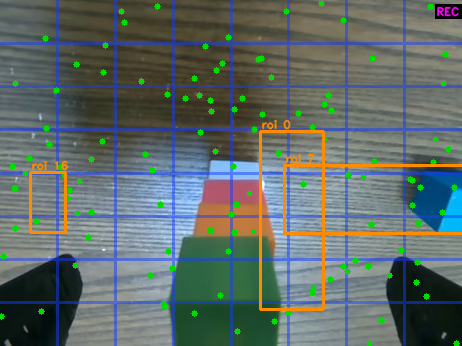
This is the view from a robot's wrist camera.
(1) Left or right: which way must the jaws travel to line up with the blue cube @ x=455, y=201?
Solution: right
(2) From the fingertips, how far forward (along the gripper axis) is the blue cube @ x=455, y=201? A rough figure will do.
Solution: 2 inches
